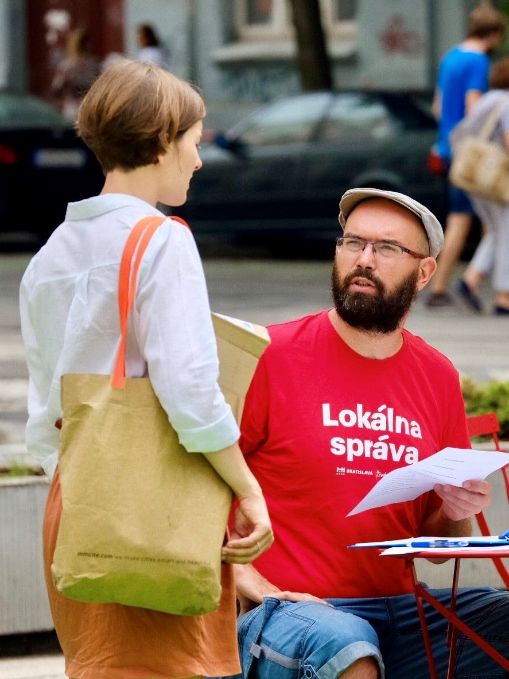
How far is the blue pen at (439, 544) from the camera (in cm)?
687.9
